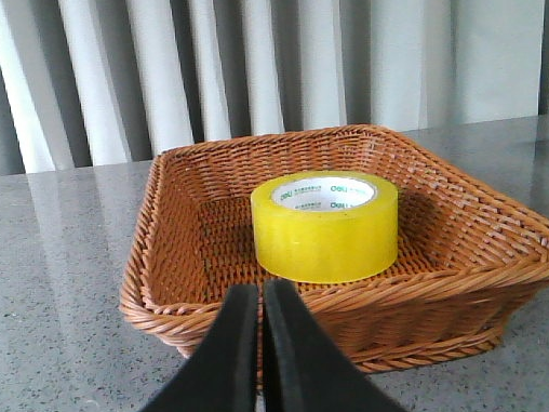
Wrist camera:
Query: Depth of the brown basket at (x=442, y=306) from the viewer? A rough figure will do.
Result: 26 centimetres
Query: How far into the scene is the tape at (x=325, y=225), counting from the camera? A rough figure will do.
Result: 35 centimetres
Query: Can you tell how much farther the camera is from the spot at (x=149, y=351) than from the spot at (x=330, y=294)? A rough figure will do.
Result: 9 centimetres
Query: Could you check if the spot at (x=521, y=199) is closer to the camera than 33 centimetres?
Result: No
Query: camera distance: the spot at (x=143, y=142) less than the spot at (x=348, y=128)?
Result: No
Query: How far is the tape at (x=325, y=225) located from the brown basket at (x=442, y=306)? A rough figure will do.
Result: 11 centimetres
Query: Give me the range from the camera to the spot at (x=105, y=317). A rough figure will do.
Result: 38 centimetres
